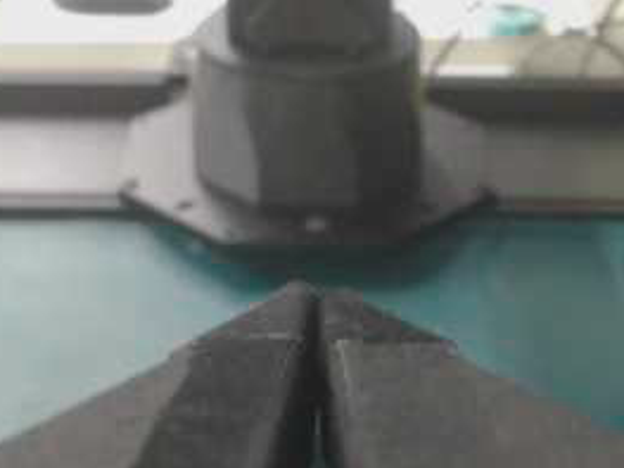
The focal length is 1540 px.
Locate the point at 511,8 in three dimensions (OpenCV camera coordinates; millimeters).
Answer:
(163, -185, 1266)

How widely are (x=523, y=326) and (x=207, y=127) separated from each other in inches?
7.32

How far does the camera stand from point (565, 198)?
2.692 ft

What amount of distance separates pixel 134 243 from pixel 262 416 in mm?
670

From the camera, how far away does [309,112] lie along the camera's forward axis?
727 millimetres

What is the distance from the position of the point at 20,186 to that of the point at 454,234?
236 millimetres

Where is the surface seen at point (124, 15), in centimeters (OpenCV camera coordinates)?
(-14.3, -16.7, 118.2)

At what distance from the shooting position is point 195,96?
769 mm

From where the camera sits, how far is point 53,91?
3.010 ft

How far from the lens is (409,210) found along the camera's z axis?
771mm

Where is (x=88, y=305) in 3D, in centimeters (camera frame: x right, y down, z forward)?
(-10.4, 3.3, 72.3)

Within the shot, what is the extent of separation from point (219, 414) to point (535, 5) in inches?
48.82

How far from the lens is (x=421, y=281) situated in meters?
0.75

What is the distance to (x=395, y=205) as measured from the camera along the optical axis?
774 mm

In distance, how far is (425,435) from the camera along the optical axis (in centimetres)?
10.7

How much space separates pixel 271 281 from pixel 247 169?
0.187 ft

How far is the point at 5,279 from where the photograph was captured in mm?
742
